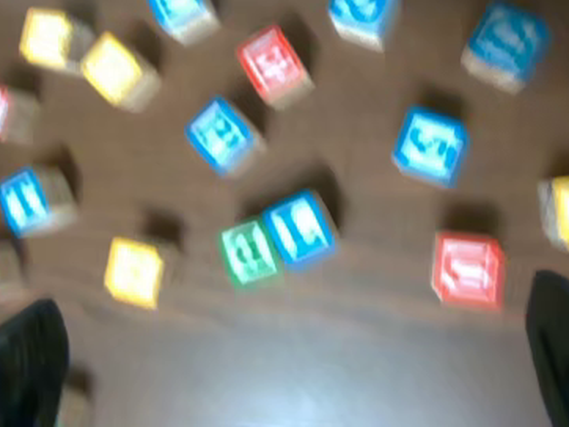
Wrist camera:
To reach the yellow cube at pixel <135, 264>, which way would the red-framed cube at pixel <467, 264> need to slide across the image, right or left? Return JSON.

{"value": "left"}

Is the red-framed cube at pixel <467, 264> more than 2cm wide from edge to edge? Return JSON.

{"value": true}

